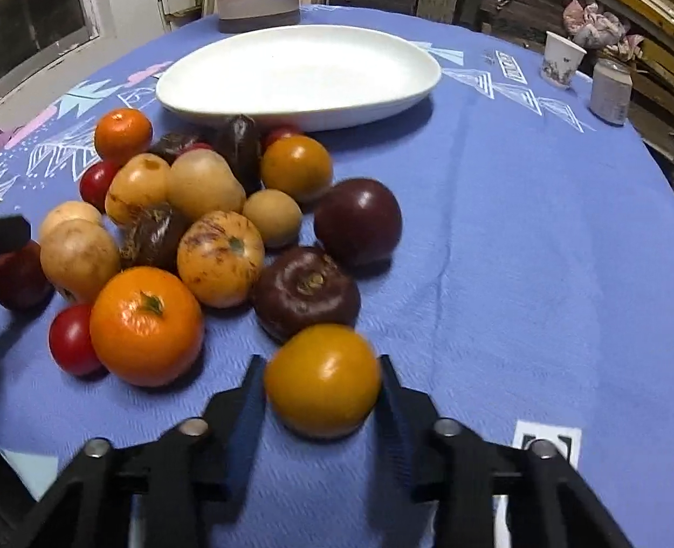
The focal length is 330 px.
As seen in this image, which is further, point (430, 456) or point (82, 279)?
point (82, 279)

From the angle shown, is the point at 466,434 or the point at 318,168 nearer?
the point at 466,434

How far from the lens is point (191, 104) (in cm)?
24.6

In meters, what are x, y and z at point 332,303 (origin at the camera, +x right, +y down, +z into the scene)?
(-0.001, 0.011, 0.123)

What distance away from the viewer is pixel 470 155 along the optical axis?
0.22 metres

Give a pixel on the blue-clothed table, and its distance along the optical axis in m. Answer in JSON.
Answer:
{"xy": [540, 252], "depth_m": 0.168}

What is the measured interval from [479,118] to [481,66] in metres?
0.20

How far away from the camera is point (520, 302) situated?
0.15 meters

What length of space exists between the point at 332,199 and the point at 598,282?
0.17 m

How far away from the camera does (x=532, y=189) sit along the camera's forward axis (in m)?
0.20

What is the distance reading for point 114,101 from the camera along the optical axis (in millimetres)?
296

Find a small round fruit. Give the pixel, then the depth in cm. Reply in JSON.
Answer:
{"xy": [323, 380], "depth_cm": 9.2}

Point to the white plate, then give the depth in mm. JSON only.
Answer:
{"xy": [378, 107], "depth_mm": 192}

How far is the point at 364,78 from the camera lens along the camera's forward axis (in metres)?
0.28

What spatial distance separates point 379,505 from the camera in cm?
9.4

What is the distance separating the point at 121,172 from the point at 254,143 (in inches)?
2.93

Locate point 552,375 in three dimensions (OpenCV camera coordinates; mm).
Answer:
(101, 45, 125)

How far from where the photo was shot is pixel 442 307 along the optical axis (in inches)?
5.70

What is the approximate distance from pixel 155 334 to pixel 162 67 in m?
0.45

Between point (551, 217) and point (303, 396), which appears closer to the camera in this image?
point (303, 396)
